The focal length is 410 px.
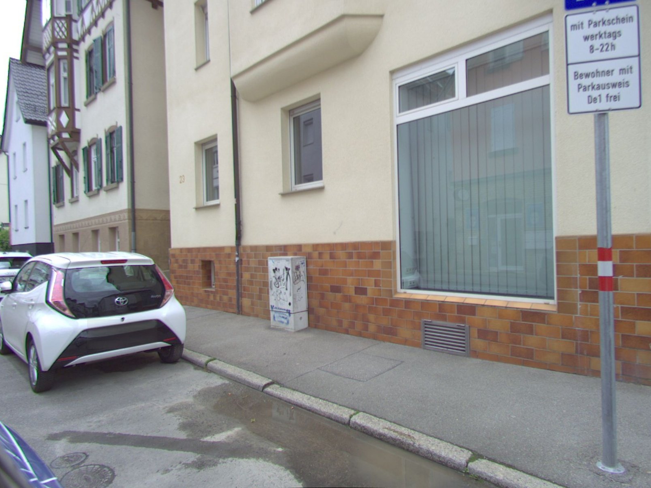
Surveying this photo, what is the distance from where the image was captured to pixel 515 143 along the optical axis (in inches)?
179

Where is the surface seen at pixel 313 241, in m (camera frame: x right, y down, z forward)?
(-0.19, -0.04, 6.43)

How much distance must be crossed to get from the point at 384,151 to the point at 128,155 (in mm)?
9735

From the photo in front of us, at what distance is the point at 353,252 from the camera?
19.1 ft

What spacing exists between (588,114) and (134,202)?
11893mm

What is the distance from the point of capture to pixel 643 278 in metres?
3.44

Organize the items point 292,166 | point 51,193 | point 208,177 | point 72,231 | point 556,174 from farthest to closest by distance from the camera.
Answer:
1. point 51,193
2. point 72,231
3. point 208,177
4. point 292,166
5. point 556,174

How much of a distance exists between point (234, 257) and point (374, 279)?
11.5ft

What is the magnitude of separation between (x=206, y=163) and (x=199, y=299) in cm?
297

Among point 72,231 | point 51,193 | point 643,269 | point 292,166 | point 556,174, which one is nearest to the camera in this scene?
point 643,269

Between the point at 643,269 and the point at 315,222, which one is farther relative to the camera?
the point at 315,222

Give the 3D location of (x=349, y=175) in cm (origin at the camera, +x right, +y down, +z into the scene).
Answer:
(35, -97, 586)

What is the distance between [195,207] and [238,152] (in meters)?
2.01

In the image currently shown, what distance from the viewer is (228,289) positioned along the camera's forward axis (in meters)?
8.18

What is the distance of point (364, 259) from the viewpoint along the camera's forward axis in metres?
5.67

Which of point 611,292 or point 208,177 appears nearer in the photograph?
point 611,292

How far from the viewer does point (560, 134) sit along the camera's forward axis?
394 cm

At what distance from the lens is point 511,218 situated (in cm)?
466

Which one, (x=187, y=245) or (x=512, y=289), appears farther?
(x=187, y=245)

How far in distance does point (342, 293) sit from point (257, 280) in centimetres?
214

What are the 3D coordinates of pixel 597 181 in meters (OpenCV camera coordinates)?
(2.54, -0.57, 3.72)

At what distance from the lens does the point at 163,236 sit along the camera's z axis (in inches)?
514

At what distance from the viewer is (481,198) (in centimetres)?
491
